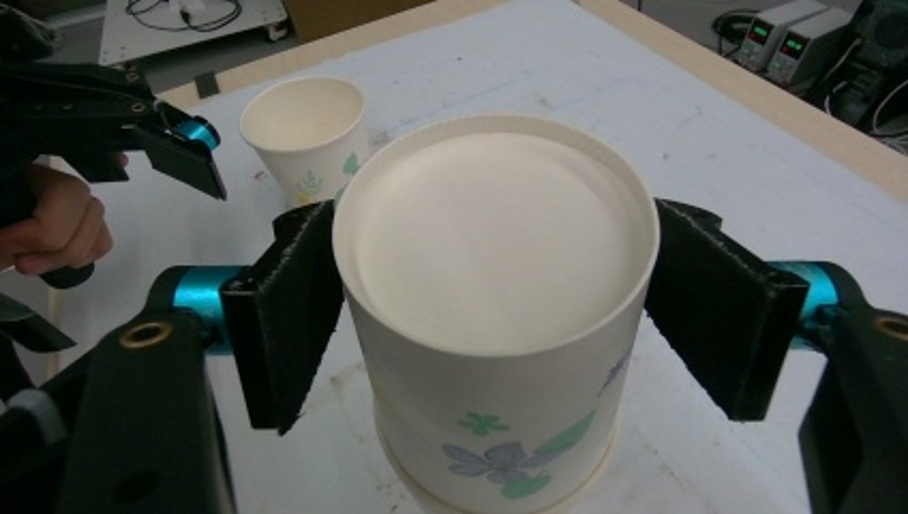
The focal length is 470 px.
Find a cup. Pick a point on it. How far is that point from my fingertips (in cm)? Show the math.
Where the fingertips would meet: at (490, 283), depth ≈ 11.2 cm
Cup: at (305, 116), depth ≈ 29.3 cm
Ahead = object depth - fingertip depth = 29.3 - 11.2 = 18.1 cm
Right of the fingertips ≈ -10.2 cm
Down from the fingertips ≈ -9.5 cm
Straight-line distance = sqrt(ahead^2 + right^2 + down^2) = sqrt(18.1^2 + (-10.2)^2 + (-9.5)^2) = 22.8 cm
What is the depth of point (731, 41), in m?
1.604
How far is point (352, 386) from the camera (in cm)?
24.8
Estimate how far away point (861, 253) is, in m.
0.275
